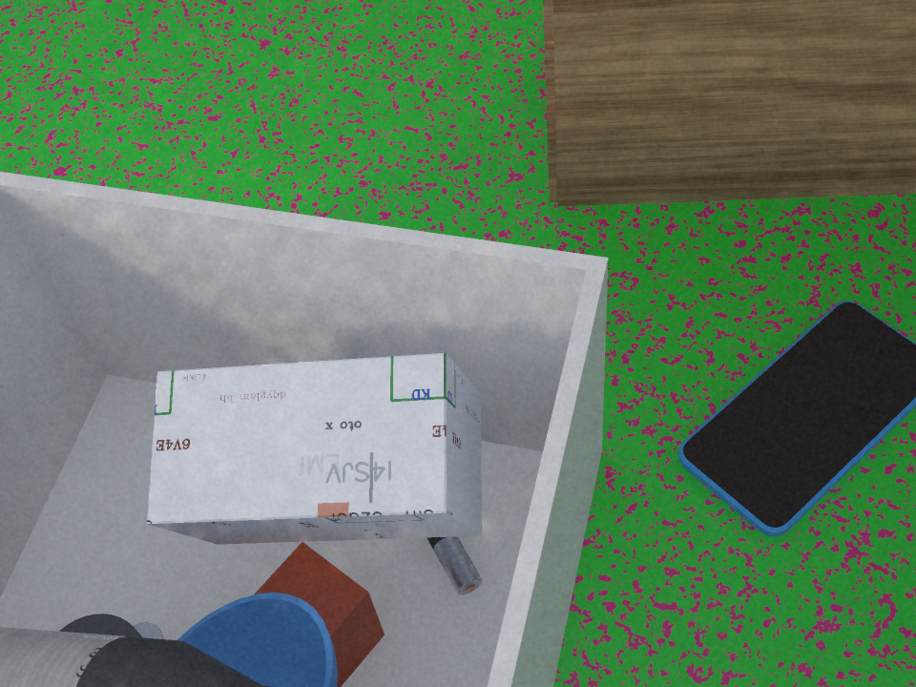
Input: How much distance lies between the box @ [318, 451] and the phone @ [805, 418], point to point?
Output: 28 centimeters.
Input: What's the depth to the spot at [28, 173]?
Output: 80 centimeters.
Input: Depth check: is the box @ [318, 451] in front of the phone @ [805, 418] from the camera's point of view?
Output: Yes.
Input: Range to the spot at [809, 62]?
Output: 64 centimeters.
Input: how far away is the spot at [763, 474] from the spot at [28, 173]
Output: 52 centimeters.
